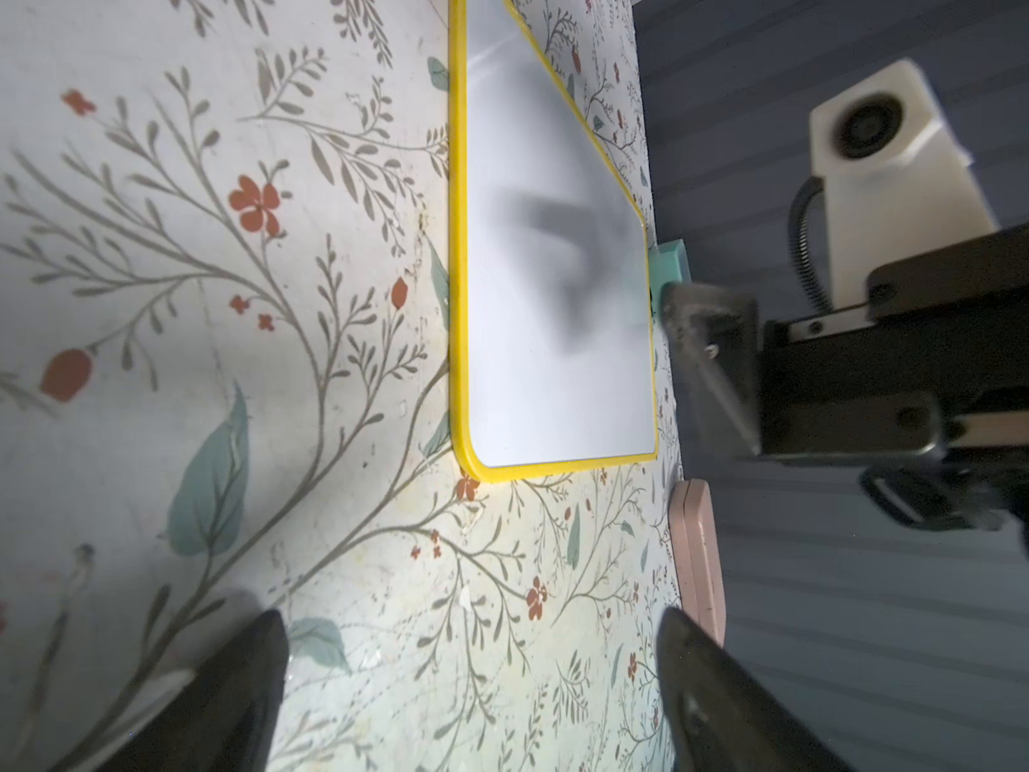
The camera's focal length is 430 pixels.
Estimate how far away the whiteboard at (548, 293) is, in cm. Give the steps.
Real span ≈ 21.9 cm
Edge pixels: (538, 48), (556, 473)
Span in the image = √((556 - 538)² + (473 - 48)²) = 425 px
Depth = focal length · real span / span in the image = 430 · 21.9 / 425 = 22.2 cm
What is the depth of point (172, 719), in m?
0.07
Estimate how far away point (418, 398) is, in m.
0.14
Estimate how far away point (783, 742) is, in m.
0.06
